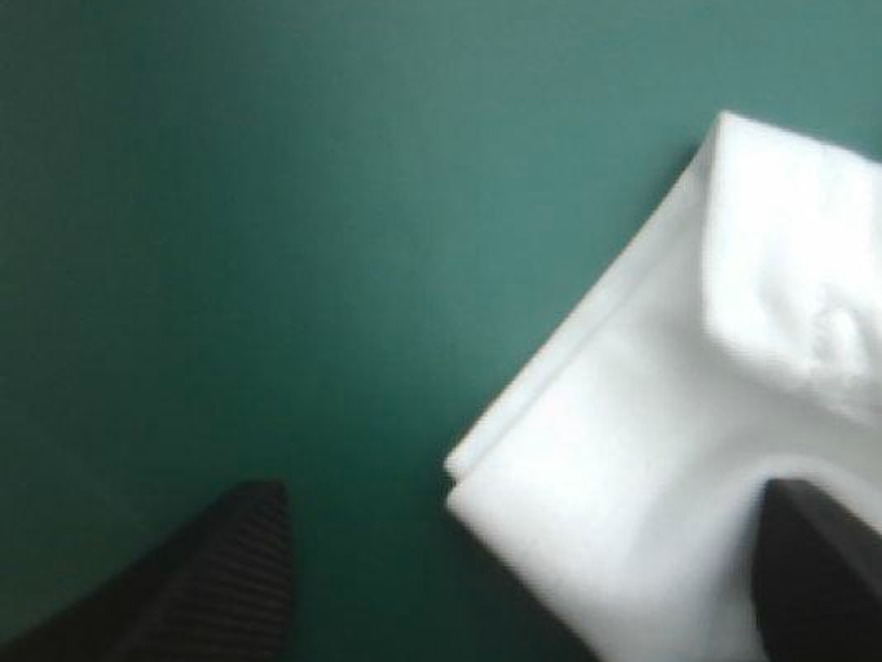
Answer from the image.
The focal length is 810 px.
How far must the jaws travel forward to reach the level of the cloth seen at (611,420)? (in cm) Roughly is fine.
1
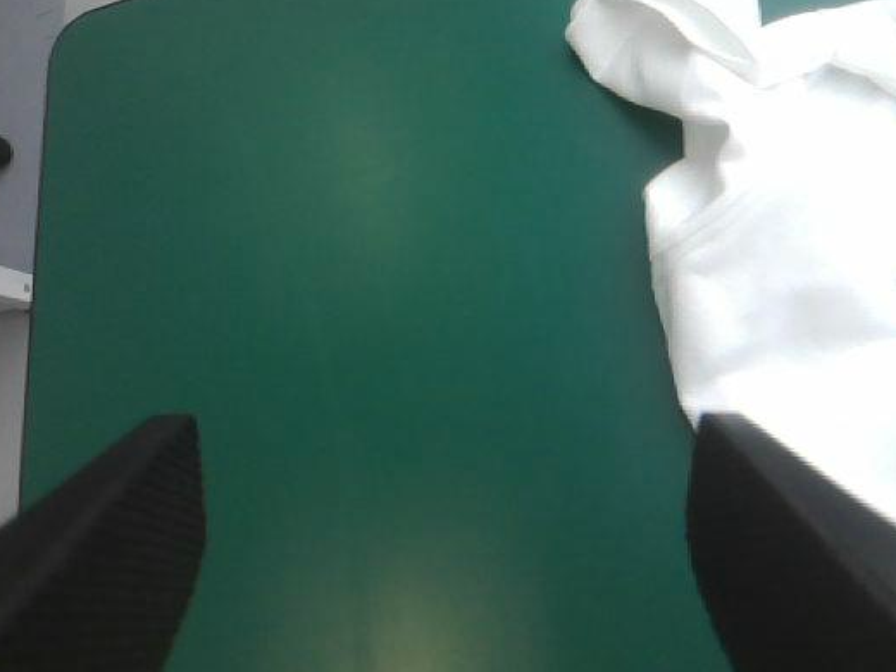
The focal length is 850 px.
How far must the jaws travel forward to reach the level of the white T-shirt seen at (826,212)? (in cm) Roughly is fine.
23
